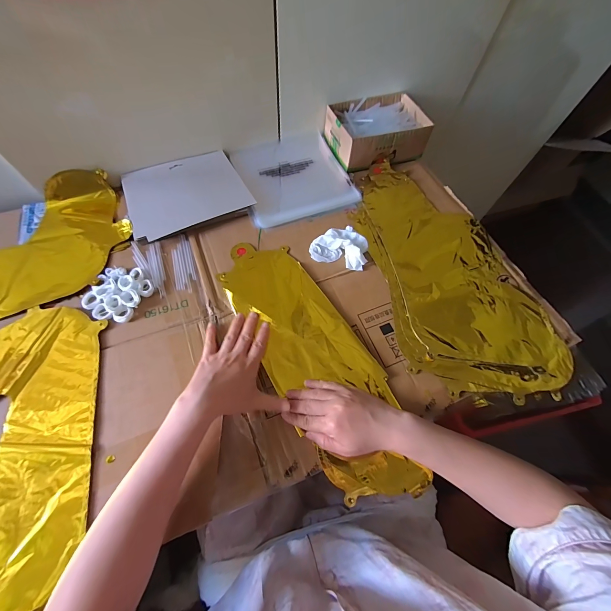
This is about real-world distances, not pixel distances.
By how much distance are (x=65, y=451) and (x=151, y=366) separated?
12.8 cm

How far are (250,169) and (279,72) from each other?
6.74 inches

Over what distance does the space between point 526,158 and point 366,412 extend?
3.958 ft

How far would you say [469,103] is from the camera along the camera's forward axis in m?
1.050

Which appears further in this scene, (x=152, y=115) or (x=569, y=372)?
(x=152, y=115)

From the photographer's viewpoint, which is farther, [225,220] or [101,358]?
[225,220]

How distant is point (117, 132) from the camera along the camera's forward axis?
0.556 meters

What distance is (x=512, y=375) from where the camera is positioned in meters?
0.424

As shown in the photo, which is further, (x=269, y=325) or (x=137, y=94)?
(x=137, y=94)

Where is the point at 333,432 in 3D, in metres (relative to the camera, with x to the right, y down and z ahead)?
(0.034, 0.152, 0.344)

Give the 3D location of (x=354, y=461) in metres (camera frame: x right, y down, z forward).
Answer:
(0.062, 0.199, 0.365)

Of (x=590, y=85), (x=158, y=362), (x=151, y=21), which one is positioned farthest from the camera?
(x=590, y=85)

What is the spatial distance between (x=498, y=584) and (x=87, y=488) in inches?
17.86

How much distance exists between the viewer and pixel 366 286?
18.69 inches

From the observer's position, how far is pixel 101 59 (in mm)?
501

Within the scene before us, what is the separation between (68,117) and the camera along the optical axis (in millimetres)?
502

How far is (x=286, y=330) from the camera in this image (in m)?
0.431

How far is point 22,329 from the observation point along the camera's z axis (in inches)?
15.93

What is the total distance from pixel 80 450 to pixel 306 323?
322 mm

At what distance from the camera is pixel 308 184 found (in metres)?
0.568

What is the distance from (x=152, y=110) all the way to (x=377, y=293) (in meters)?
0.571

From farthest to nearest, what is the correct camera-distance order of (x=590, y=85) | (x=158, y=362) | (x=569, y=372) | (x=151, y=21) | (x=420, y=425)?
(x=590, y=85) → (x=151, y=21) → (x=569, y=372) → (x=158, y=362) → (x=420, y=425)

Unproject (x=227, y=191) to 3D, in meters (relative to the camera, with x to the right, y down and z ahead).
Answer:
(-0.147, -0.215, 0.543)
